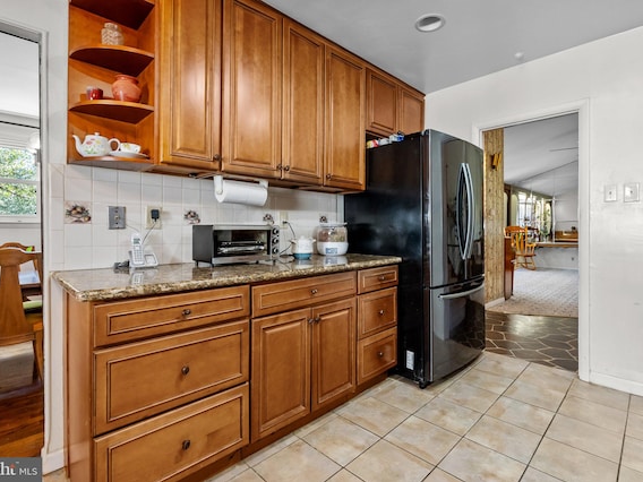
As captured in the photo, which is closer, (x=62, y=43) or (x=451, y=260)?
(x=62, y=43)

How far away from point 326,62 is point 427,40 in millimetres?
729

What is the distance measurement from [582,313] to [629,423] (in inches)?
30.1

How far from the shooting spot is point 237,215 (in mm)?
2239

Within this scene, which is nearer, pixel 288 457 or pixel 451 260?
pixel 288 457

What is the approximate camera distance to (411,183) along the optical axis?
91.0 inches

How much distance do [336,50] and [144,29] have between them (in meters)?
1.24

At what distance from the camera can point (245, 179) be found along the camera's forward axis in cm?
205

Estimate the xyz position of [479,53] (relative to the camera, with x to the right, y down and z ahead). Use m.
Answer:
(1.19, -1.42, 2.52)

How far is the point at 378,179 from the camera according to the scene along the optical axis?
8.38 ft

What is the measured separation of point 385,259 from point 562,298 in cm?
454

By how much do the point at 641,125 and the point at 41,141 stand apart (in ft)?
11.3

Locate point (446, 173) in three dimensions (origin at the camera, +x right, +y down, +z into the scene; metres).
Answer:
(0.86, -0.47, 2.30)

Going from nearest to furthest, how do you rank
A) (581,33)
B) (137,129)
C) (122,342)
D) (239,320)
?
(122,342) < (239,320) < (137,129) < (581,33)

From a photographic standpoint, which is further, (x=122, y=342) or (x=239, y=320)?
(x=239, y=320)

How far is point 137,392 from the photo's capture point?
1208 mm

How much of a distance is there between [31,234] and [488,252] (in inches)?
230

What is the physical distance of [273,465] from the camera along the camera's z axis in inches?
61.1

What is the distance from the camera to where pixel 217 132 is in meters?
1.78

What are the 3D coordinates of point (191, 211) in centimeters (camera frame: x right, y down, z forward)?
(-78, -18, 204)

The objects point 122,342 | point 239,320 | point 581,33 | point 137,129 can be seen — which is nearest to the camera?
point 122,342

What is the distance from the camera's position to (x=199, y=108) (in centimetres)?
170

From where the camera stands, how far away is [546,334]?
3506 mm
